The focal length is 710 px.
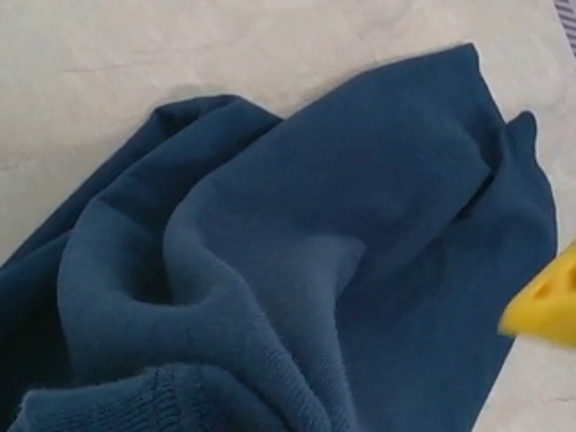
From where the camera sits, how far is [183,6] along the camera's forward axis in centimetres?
42.6

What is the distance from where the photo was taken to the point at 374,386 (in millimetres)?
391

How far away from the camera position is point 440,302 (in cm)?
44.5

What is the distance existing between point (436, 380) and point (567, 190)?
285 millimetres

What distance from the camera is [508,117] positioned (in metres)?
0.60

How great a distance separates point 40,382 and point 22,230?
75 millimetres

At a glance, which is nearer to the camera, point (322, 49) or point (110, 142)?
point (110, 142)

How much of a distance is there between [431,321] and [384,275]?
0.04 metres

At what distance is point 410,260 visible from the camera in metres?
0.44

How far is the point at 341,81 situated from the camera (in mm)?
489

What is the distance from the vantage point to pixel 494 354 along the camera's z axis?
0.46 meters

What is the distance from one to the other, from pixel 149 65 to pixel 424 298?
215 mm

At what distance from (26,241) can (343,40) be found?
0.917 feet

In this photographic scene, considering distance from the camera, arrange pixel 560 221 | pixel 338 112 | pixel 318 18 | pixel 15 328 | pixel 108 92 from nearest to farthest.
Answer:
pixel 15 328 < pixel 108 92 < pixel 338 112 < pixel 318 18 < pixel 560 221

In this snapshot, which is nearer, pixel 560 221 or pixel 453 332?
pixel 453 332

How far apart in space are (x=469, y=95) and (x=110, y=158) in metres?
0.31

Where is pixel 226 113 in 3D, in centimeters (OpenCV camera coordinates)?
(-3.3, -5.6, 38.9)

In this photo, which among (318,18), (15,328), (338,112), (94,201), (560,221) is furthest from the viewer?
(560,221)

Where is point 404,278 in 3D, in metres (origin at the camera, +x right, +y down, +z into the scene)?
(0.073, 0.039, 0.435)

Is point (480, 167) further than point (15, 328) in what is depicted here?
Yes

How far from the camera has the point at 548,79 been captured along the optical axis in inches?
26.35

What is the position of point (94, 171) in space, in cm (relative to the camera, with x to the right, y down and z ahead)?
(-9.6, -2.2, 35.3)

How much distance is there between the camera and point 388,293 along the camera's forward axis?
422 millimetres
